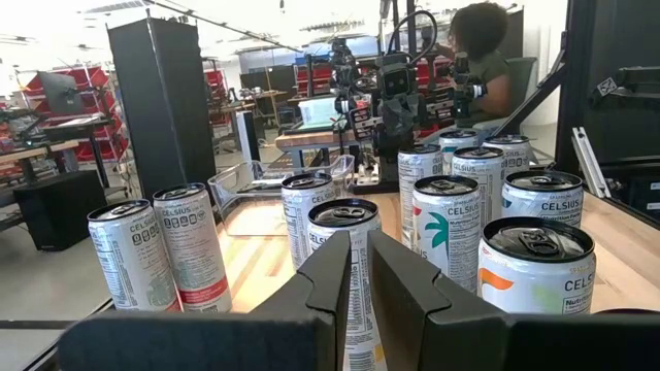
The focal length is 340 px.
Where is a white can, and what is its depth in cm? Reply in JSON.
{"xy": [182, 202], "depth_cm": 34.4}
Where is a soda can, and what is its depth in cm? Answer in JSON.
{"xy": [541, 194], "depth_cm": 24.8}
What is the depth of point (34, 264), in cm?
265.0
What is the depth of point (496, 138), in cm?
44.9
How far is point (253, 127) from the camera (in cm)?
349.2
